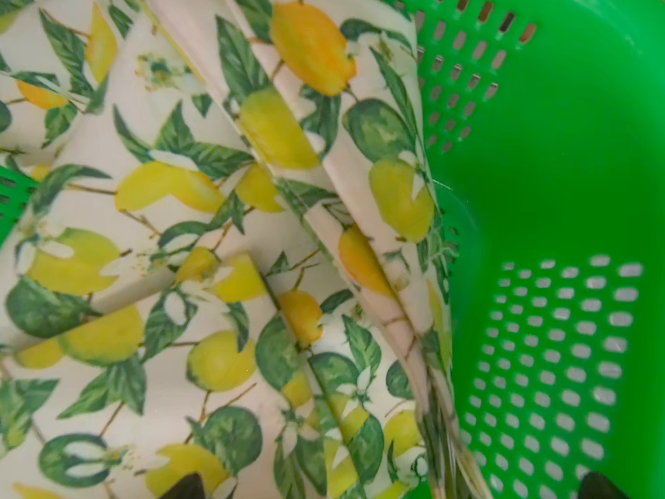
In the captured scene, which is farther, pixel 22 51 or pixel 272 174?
pixel 22 51

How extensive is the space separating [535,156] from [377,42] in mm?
74

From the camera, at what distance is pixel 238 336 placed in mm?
123

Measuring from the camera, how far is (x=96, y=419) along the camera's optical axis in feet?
0.402

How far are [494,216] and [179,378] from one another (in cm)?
13.9

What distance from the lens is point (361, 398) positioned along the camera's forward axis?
12.9cm

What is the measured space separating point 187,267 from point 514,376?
121 mm

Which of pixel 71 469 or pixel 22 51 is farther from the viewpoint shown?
pixel 22 51

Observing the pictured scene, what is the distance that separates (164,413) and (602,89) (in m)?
0.159

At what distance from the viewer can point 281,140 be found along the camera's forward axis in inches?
3.89

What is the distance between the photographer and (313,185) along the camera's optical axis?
100 millimetres

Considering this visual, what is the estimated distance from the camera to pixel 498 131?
146 millimetres

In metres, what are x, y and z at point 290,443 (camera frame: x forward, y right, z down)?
(0.121, -0.012, 0.056)

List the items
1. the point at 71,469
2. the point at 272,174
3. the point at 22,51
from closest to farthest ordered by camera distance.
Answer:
the point at 272,174 < the point at 71,469 < the point at 22,51

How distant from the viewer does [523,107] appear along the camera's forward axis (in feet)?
0.435

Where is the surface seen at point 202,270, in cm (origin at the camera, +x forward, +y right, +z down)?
(12.8, -3.9, 0.6)

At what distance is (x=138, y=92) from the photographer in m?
0.123

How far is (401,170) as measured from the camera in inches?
4.09

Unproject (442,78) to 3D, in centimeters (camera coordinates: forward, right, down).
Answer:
(14.3, 4.1, -5.9)

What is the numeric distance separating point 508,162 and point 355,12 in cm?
8.3

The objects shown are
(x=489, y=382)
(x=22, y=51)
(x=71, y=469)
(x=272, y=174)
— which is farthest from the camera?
(x=22, y=51)

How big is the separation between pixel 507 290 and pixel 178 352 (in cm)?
12.5

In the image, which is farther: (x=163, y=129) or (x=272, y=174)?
(x=163, y=129)
